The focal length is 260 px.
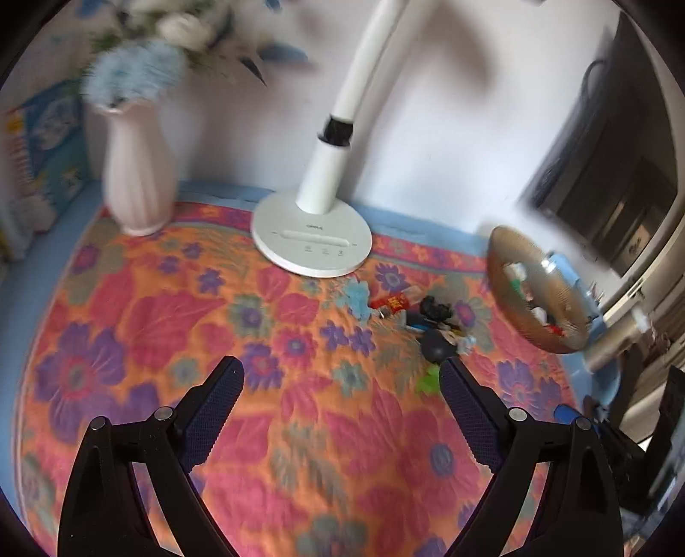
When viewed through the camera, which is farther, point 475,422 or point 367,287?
point 367,287

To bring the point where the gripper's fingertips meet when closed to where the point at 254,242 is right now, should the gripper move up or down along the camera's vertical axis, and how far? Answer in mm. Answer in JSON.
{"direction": "up", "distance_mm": 86}

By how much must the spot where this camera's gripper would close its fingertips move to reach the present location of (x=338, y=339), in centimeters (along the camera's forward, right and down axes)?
(12.0, 0.0, 1.7)

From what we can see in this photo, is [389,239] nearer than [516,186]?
Yes

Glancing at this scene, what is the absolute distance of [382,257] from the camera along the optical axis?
35.1cm

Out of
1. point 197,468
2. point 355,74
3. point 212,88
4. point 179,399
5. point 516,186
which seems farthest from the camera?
point 516,186

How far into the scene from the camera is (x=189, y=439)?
0.198 feet

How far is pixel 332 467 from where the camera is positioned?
0.560ft

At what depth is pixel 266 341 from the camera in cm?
22.5

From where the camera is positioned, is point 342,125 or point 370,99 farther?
point 370,99

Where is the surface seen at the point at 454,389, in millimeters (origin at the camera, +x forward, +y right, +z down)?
(94, 47, 42)

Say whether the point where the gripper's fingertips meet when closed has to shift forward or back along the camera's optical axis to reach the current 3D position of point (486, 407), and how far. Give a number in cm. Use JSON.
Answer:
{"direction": "back", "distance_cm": 5.9}

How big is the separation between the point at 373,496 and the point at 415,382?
12.2 centimetres

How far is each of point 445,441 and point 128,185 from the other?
1.338ft

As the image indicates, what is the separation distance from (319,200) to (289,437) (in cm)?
27.3

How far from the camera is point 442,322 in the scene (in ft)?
0.97

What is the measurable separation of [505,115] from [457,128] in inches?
4.06

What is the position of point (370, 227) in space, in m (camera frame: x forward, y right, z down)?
(0.386, 0.047, -0.087)

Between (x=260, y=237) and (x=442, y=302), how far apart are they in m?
0.25

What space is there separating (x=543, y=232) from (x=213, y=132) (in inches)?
30.29

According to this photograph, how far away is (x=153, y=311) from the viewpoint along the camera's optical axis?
7.85 inches

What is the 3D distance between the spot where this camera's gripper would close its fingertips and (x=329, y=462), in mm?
112

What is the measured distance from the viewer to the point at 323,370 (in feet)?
0.74

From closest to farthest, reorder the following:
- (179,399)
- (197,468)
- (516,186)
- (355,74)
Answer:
1. (197,468)
2. (179,399)
3. (355,74)
4. (516,186)

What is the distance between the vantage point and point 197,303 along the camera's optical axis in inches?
8.80

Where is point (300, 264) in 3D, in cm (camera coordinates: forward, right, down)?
(27.9, -4.1, -2.4)

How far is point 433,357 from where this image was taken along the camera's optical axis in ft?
0.82
